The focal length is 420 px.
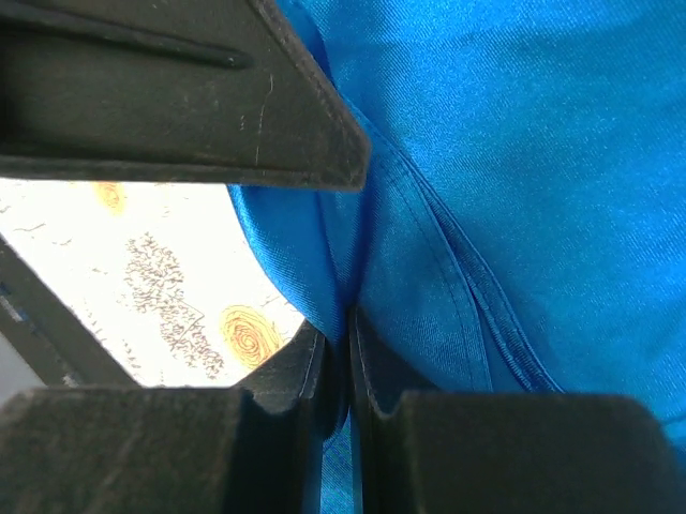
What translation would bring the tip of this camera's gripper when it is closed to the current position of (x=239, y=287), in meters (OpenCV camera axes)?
(-0.044, -0.008, 0.035)

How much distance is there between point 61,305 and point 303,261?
24.7 cm

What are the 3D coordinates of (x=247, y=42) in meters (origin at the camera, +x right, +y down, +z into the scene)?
(-0.019, -0.043, 0.081)

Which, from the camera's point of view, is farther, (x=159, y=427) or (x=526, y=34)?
(x=526, y=34)

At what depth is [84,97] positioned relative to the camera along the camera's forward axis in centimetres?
7.6

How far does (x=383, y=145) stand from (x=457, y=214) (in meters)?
0.029

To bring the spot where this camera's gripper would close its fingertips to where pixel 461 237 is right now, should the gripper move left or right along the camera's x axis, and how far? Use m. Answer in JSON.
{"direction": "right", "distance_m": 0.034}

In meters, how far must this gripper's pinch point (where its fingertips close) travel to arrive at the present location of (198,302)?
0.087

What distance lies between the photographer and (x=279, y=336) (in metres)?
0.182

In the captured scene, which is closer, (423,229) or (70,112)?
(70,112)

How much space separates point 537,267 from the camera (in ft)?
0.362

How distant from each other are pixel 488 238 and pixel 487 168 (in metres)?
0.019

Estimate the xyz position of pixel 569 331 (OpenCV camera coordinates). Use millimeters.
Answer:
(61, 19, 113)

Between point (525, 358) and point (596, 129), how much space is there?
0.063 meters

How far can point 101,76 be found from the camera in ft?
0.247

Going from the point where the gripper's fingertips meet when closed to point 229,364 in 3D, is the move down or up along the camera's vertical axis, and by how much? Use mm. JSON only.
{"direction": "down", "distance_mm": 32}

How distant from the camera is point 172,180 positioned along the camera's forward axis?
3.21 inches

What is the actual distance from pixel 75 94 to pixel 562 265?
0.113m

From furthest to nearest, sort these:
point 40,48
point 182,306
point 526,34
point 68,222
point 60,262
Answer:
point 60,262 → point 68,222 → point 182,306 → point 526,34 → point 40,48

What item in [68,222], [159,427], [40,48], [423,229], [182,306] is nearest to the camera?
[159,427]

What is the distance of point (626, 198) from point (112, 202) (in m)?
0.218

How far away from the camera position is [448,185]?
0.115m

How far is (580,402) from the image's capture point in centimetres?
3.3

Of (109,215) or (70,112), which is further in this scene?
(109,215)

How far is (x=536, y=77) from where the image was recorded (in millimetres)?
96

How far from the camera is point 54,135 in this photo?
0.245 ft

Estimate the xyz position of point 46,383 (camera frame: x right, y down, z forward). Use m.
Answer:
(-0.254, 0.105, 0.356)
